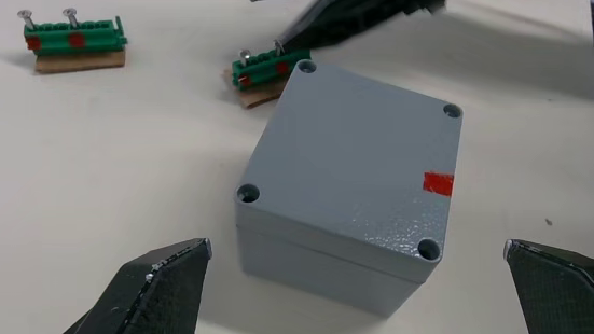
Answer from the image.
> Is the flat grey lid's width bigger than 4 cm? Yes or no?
yes
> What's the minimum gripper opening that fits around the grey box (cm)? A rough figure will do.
about 7 cm
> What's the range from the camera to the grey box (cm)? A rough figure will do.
about 17 cm
